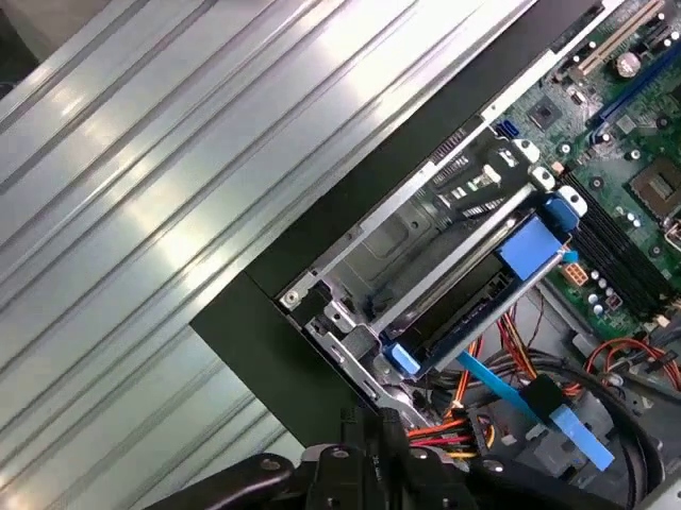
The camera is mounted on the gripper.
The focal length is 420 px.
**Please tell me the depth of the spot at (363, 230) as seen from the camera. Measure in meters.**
The camera is 0.195 m from the spot at (363, 230).

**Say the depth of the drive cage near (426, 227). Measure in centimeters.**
35.9 cm from the camera.

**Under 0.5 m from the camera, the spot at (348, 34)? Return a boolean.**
true

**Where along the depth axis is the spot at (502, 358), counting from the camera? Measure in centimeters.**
Looks like 30.5 cm.

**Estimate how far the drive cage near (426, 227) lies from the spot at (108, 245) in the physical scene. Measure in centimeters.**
Best guess: 27.6 cm.

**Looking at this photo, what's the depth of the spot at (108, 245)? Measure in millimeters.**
I'd say 364 mm.

